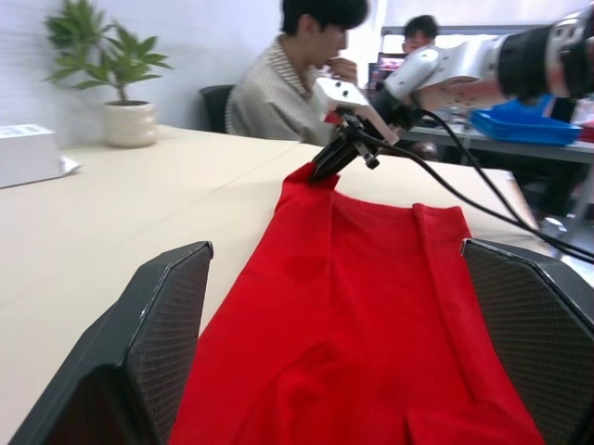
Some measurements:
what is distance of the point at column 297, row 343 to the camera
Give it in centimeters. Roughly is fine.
It's 23 centimeters away.

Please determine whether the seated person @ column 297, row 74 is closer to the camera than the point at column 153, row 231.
no

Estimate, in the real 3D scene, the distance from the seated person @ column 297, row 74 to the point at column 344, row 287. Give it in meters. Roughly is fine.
Around 0.90 meters.

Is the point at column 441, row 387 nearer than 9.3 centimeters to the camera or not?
no

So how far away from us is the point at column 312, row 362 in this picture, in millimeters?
217 millimeters from the camera.

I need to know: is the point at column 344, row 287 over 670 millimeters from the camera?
no

